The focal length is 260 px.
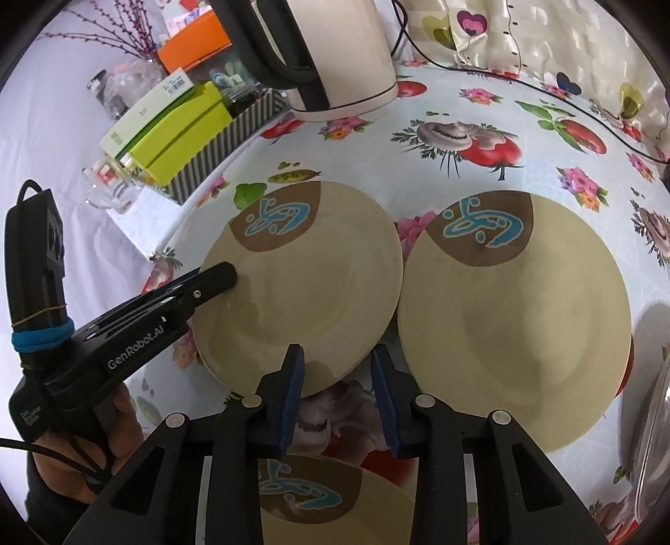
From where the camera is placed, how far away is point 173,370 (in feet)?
0.569

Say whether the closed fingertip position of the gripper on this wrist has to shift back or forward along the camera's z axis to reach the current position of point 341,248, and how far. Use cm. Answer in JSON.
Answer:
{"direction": "forward", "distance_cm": 2.5}

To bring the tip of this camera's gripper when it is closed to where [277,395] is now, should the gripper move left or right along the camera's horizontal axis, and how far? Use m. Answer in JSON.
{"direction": "left", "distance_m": 0.021}

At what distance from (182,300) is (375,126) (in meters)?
0.234

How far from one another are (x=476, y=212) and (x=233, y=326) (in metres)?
0.168

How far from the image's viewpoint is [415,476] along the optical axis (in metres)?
0.099

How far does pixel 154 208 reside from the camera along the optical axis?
12.56 inches

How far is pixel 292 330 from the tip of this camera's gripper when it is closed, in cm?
3.3

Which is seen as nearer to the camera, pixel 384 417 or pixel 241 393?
pixel 384 417

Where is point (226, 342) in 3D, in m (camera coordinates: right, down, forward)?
(-0.069, 0.037, 0.152)

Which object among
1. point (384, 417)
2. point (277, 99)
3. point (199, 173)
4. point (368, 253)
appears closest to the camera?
point (384, 417)

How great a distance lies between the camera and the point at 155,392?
170mm

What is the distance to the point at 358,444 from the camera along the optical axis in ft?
0.379

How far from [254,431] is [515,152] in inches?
10.29

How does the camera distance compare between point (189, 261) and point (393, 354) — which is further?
point (189, 261)

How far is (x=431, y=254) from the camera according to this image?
0.130 metres

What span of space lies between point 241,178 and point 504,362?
0.926 feet

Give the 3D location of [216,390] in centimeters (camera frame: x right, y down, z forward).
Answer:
(-8.1, 7.3, 15.4)

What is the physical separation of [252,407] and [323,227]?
120 mm

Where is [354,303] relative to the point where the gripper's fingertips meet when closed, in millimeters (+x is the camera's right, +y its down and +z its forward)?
(9, -27, 8)

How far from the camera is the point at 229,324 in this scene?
0.159 metres

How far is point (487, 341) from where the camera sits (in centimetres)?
11.2

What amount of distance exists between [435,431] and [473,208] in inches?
4.89

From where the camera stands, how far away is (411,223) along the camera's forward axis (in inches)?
6.38

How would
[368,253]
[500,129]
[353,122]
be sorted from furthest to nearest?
[353,122], [500,129], [368,253]

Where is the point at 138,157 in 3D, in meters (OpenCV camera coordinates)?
(-0.253, -0.166, 0.230)

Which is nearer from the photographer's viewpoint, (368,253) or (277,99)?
(368,253)
